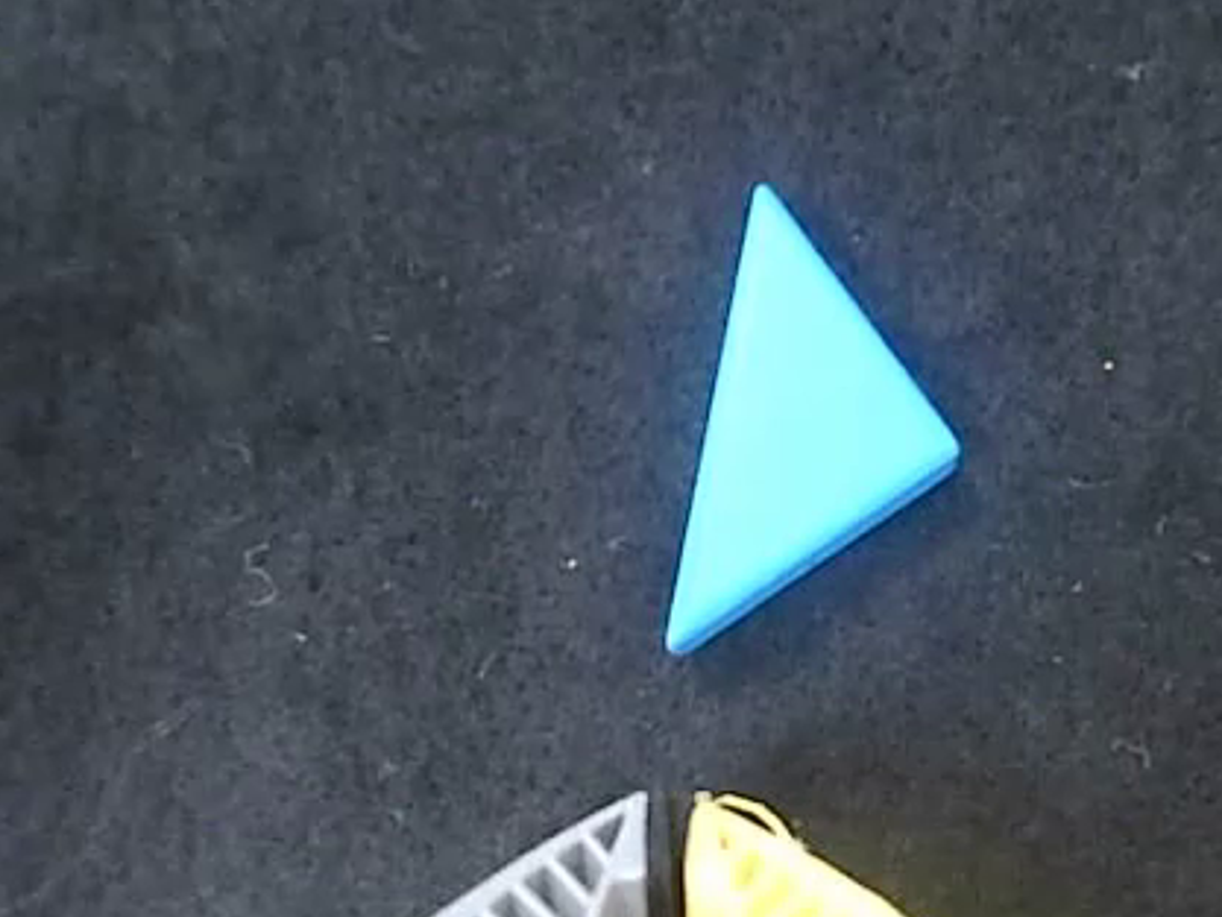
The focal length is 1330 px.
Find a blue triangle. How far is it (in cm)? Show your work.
Position in the image: (801, 432)
Endpoints: (708, 417), (955, 465)
Apparent span = sqrt((955 - 708)**2 + (465 - 417)**2) = 252 px
Physical span ~ 2.4 cm
Distance from the camera = focal length * physical span / apparent span = 1330 * 2.4 / 252 = 12.7 cm
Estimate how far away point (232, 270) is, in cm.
14.2
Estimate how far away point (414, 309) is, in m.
0.140
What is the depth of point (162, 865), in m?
0.137
